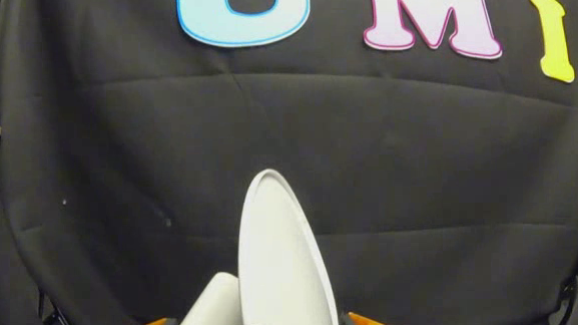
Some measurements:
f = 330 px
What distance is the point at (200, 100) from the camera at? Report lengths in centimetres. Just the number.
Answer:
66.9
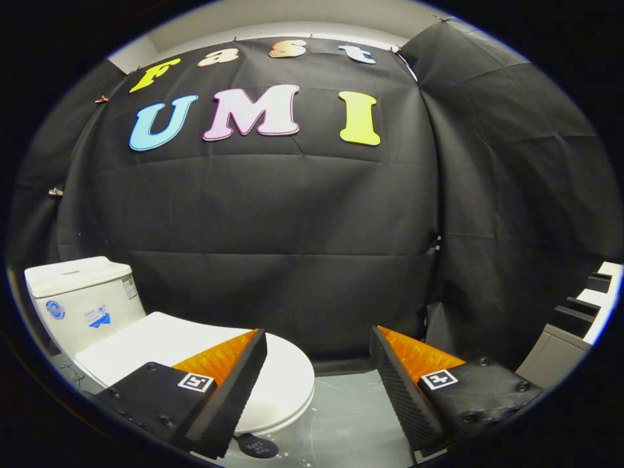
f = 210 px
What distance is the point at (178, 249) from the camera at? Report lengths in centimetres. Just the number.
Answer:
63.4
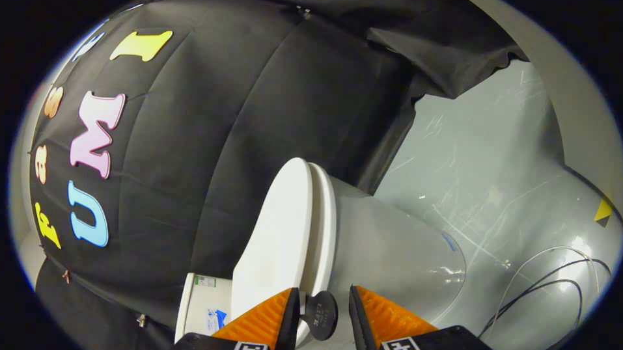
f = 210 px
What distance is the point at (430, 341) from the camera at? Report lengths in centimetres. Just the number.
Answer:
4.9
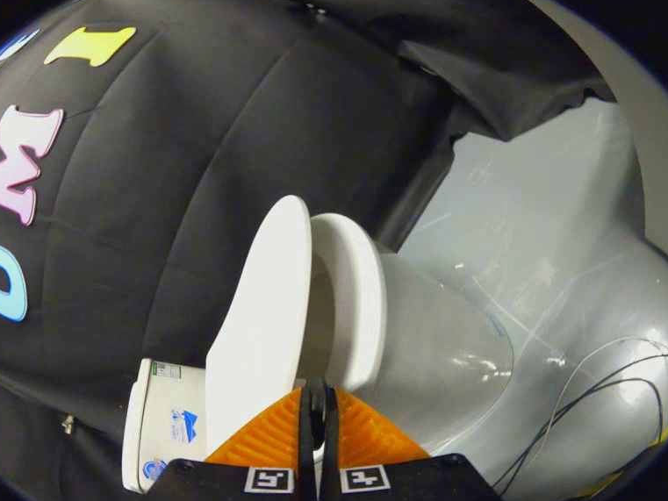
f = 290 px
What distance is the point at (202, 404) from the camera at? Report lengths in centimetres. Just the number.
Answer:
45.0
